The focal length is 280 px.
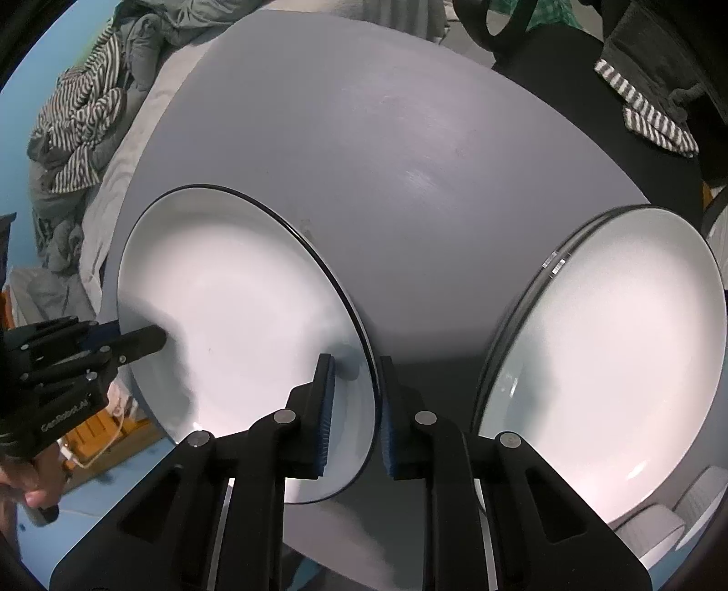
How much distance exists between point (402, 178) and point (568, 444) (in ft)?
0.54

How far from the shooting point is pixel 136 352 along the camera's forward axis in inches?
5.06

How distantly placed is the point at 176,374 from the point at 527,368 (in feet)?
0.66

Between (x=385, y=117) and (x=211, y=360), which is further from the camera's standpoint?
(x=211, y=360)

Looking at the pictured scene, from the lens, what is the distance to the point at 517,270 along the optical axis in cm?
11.2

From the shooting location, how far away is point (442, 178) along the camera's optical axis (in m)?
0.12

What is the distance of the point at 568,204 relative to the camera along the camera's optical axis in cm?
10.1

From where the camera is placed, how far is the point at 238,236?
119mm

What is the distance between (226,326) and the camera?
140 millimetres

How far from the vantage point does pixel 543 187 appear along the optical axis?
10.4 cm

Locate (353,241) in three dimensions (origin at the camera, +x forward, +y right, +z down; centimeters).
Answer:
(13.3, 0.0, -2.6)

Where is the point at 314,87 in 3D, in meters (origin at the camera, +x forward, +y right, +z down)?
(0.129, -0.022, -0.120)

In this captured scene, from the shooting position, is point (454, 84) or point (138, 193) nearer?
point (454, 84)

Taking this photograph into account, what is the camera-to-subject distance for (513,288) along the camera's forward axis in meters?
0.11

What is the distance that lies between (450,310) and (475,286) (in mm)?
16

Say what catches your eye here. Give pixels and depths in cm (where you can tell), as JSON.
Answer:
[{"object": "grey table", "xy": [401, 173], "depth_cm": 12.3}, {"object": "striped cloth", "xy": [655, 123]}]

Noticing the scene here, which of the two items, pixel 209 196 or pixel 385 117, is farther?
pixel 385 117

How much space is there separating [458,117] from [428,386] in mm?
135
